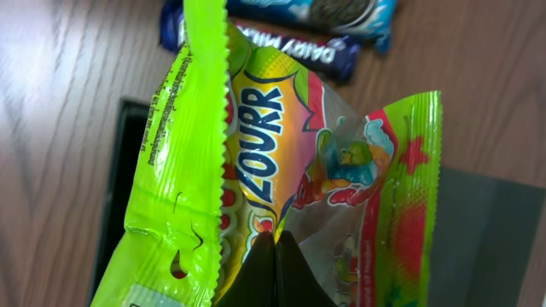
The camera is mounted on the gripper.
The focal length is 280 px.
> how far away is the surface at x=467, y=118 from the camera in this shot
27.5 centimeters.
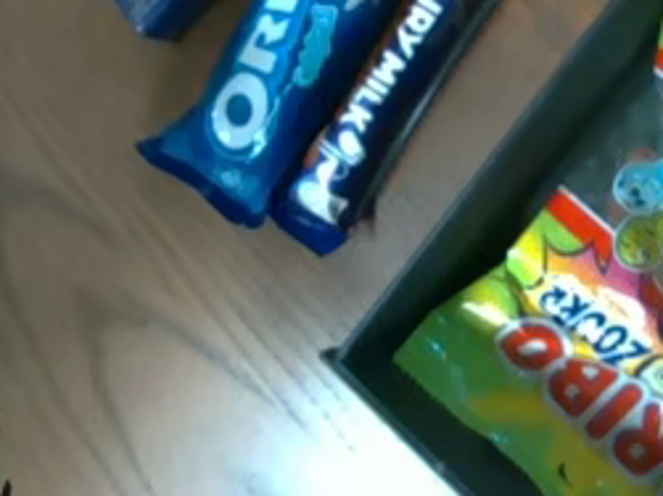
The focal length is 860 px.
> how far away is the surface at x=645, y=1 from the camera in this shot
23.6 centimeters.
